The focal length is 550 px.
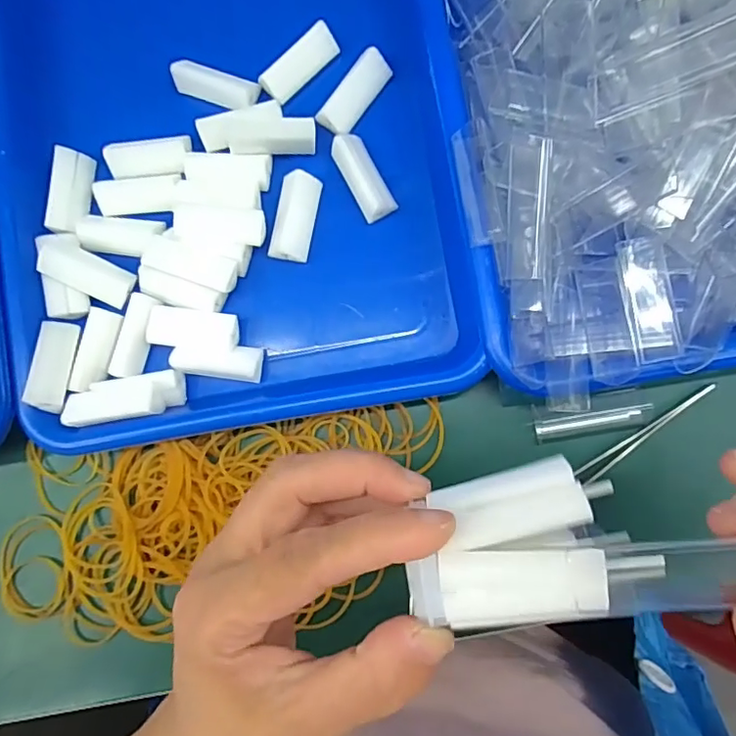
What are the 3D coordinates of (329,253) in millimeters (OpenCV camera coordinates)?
(-21, -62, 297)

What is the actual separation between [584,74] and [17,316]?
29.7 cm

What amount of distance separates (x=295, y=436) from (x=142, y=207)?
15.0 centimetres

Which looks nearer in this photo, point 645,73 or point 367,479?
point 367,479

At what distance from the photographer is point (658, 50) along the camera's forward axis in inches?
8.98

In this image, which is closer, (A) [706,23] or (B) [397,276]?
(A) [706,23]

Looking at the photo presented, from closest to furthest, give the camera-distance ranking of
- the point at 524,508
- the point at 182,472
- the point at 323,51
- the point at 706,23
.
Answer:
the point at 524,508, the point at 706,23, the point at 182,472, the point at 323,51

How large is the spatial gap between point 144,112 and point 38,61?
0.061m

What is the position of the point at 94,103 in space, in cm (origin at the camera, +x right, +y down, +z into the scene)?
(-16.8, -16.2, 33.7)

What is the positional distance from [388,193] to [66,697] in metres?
0.376

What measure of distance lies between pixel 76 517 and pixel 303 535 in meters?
0.198

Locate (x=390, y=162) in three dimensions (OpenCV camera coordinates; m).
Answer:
(0.012, -0.113, 0.304)

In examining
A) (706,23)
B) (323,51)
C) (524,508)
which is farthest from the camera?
(323,51)

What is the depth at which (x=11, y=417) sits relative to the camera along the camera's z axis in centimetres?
27.9

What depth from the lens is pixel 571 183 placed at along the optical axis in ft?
0.797

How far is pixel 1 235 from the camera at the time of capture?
28.7cm

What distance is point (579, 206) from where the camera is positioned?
0.245 metres

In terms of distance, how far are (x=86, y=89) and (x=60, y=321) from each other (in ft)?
0.493

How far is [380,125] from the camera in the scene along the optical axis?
30.8 cm

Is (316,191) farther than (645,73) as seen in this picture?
Yes

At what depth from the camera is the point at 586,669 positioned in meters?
0.353

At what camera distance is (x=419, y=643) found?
0.513 ft

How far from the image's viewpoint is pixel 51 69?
0.323 metres
